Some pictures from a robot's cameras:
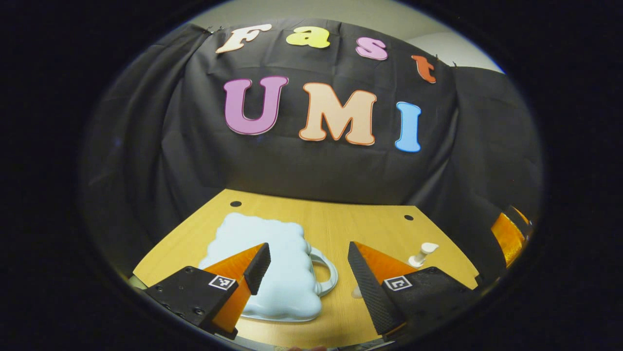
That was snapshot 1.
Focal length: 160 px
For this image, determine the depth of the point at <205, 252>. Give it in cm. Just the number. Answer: 36.5
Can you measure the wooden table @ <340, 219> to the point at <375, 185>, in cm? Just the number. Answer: 25.1
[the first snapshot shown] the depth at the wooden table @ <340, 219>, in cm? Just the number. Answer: 64.9
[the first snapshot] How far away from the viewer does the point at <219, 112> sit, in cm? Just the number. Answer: 56.1
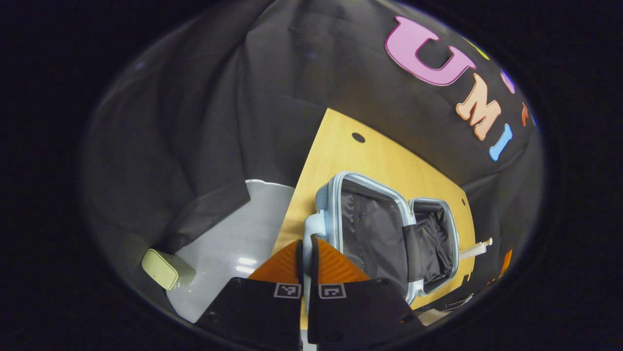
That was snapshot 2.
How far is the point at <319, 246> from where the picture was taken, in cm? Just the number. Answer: 12.6
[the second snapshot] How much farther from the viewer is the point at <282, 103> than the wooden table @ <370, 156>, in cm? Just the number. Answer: 8.0
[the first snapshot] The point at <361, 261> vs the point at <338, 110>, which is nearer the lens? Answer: point at <361, 261>
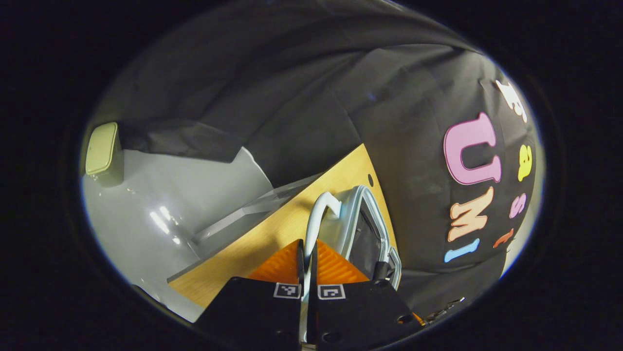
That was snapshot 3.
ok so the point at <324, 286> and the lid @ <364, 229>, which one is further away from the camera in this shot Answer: lid @ <364, 229>
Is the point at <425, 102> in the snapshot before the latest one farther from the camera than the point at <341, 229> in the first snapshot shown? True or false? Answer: False
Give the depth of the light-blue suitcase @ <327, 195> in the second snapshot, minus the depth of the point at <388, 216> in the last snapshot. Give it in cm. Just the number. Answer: -45.4
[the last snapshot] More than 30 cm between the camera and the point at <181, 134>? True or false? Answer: True
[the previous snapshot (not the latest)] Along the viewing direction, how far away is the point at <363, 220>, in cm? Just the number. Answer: 26.2
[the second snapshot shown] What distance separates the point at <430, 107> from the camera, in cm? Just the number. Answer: 38.9
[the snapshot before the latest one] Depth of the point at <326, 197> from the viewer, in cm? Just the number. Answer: 21.9
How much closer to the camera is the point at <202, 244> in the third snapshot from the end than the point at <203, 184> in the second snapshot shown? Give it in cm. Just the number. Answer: 15.8
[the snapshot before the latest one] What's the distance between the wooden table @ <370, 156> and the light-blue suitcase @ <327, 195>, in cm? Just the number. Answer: 31.4
